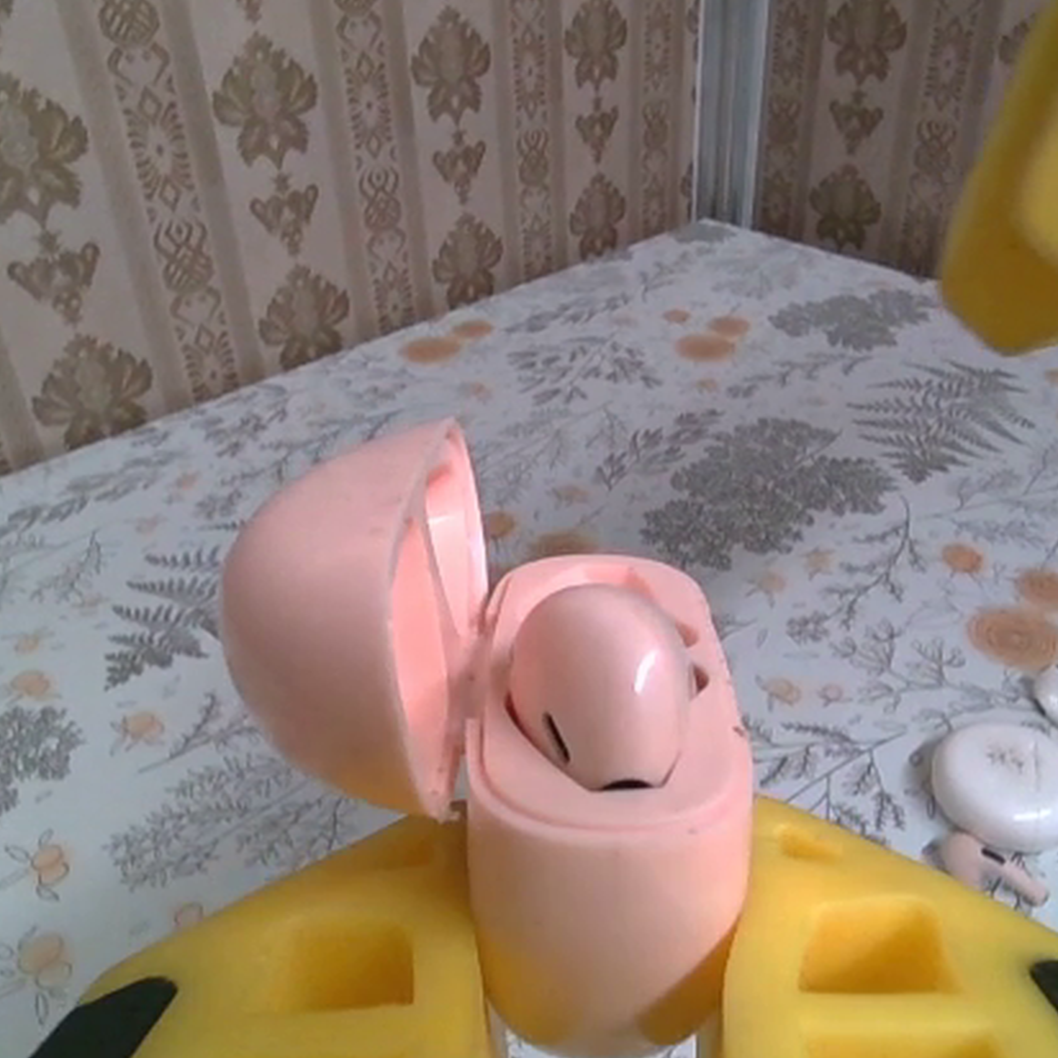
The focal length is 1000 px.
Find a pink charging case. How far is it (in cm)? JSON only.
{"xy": [363, 633], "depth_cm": 6.0}
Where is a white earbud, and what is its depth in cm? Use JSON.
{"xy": [1054, 684], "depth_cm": 38.5}
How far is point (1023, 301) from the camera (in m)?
0.144
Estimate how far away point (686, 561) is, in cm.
46.7
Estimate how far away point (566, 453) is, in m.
0.549
